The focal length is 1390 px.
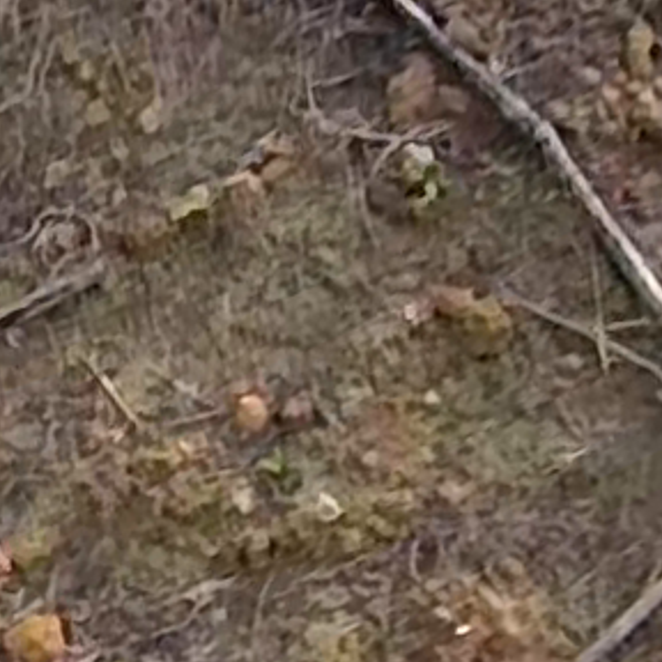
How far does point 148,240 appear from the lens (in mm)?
902

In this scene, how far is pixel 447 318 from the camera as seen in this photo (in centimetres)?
88.0

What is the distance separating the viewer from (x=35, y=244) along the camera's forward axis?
3.000 feet

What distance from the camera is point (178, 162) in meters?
0.936

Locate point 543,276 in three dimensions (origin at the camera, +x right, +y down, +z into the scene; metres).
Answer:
(0.134, -0.034, 0.907)

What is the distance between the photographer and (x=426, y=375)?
0.884 meters

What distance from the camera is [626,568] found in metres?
0.856

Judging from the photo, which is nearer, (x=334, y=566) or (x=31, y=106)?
(x=334, y=566)

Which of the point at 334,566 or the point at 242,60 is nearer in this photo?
the point at 334,566

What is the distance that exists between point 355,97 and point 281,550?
30.8cm

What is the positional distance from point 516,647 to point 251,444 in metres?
0.199

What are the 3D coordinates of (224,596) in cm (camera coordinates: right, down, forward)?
(-6.4, 16.1, 83.2)

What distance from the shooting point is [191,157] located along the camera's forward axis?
36.87 inches

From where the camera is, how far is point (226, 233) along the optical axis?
0.898 m

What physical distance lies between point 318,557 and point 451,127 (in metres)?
0.293

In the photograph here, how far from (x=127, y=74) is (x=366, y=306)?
0.746 feet

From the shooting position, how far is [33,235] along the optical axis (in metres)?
0.916

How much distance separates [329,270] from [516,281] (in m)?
0.118

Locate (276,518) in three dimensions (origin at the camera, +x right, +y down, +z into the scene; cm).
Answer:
(-3.3, 11.4, 84.4)

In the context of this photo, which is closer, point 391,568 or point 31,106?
point 391,568

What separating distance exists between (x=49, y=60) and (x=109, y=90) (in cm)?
4.6
